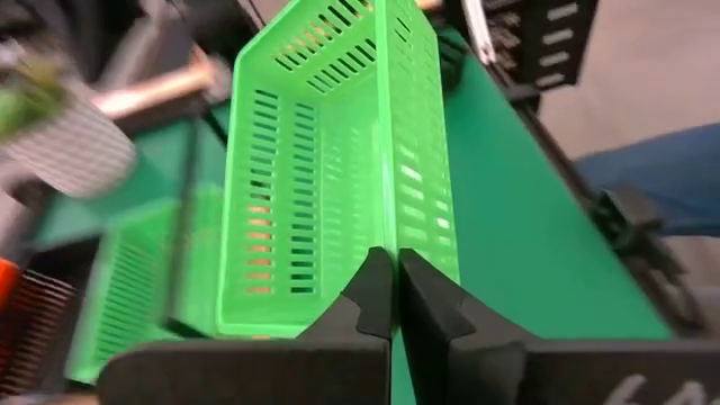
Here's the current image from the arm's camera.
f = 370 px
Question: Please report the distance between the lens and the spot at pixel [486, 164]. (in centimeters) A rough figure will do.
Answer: 42 centimeters

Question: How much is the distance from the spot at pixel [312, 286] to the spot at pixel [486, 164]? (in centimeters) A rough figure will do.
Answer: 29 centimeters

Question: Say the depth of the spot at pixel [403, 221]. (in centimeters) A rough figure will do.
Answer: 11 centimeters

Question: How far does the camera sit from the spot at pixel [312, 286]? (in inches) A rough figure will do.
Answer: 8 inches

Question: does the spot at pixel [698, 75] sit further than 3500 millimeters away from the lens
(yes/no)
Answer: No

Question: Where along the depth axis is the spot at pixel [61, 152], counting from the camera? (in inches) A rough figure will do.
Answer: 20 inches

